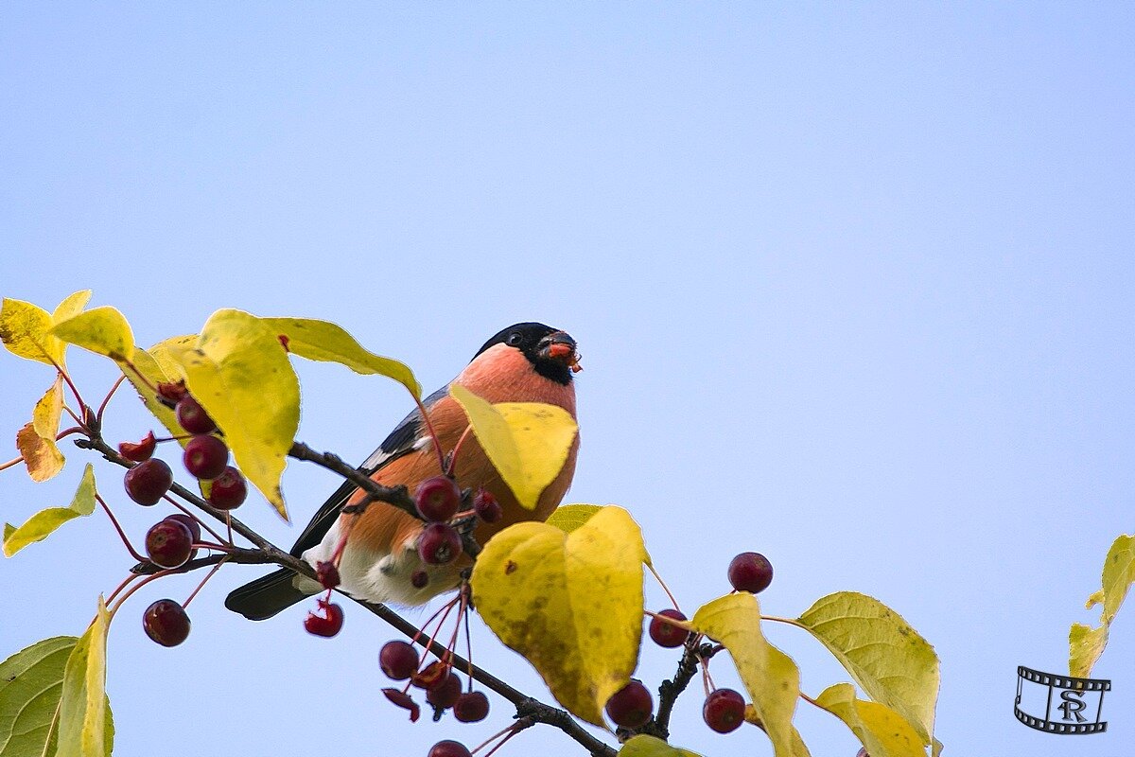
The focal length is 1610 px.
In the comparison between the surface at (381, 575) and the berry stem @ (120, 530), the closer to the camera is the berry stem @ (120, 530).
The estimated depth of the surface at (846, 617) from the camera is 0.430 m.
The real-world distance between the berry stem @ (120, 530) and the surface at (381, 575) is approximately 0.166 m.
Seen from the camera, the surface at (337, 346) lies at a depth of 0.394 m.
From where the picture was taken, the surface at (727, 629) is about 0.383 m away.
